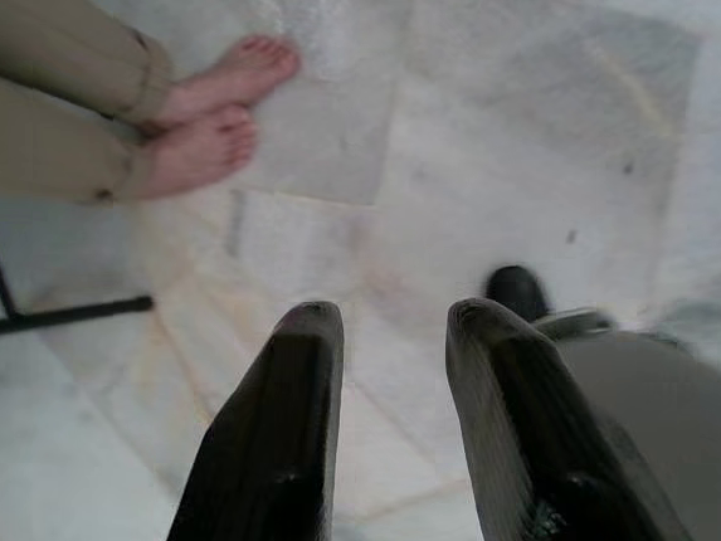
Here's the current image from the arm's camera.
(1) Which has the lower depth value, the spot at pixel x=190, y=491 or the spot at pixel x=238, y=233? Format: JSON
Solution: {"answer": "spot at pixel x=190, y=491"}
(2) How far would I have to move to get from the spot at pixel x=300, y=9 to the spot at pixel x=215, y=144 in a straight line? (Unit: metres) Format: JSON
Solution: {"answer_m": 0.213}
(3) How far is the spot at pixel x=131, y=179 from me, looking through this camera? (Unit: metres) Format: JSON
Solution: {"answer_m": 0.635}
